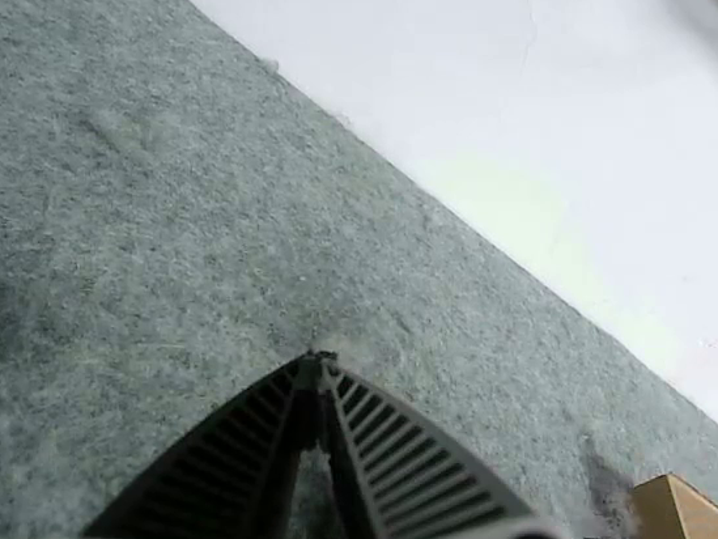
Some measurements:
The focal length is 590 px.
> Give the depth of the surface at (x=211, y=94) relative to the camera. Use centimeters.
I'd estimate 34.8 centimetres.
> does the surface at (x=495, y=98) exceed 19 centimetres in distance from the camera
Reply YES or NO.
YES
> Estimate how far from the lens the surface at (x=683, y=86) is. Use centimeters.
That's 42.9 centimetres.
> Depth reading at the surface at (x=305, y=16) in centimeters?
I'd estimate 42.5 centimetres.
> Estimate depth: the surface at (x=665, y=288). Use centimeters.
Its depth is about 53.6 centimetres.
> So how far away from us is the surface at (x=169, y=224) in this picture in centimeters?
Maybe 27.0 centimetres.
